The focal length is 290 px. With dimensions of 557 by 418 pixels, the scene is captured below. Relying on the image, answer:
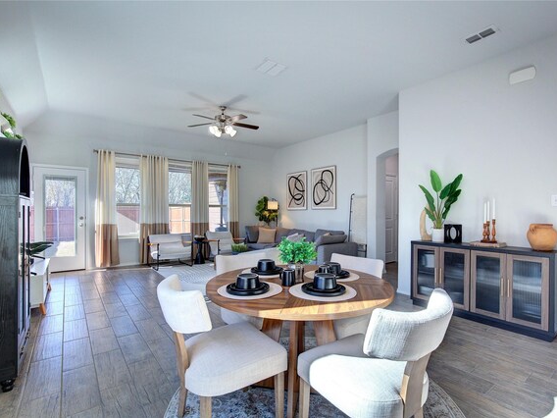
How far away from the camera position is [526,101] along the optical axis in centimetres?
296

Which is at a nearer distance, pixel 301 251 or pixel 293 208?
pixel 301 251

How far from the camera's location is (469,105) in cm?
337

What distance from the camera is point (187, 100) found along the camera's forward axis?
4413 millimetres

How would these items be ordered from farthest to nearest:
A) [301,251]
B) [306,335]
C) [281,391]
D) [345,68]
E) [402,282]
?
[402,282] → [345,68] → [306,335] → [301,251] → [281,391]

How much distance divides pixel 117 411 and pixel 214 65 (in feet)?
10.8

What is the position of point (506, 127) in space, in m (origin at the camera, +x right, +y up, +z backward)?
(2.46, 0.88, -3.09)

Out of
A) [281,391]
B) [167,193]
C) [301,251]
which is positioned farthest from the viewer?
[167,193]

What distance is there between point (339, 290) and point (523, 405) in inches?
54.2

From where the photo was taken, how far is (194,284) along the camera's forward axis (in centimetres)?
461

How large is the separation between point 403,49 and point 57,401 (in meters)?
4.09

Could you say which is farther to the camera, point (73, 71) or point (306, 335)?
point (73, 71)

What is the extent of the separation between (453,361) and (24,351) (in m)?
3.37

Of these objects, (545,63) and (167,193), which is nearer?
(545,63)

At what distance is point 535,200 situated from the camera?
2896mm

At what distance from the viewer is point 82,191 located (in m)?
5.74

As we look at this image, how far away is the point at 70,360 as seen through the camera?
7.50 ft

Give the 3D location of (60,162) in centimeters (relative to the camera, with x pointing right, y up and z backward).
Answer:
(-422, 90, -554)

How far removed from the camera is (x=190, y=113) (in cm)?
502

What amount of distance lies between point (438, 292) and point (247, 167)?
22.5 feet

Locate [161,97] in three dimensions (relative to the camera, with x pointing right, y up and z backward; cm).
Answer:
(-176, 167, -430)

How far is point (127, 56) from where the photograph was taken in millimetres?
3116

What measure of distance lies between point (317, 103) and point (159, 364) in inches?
158
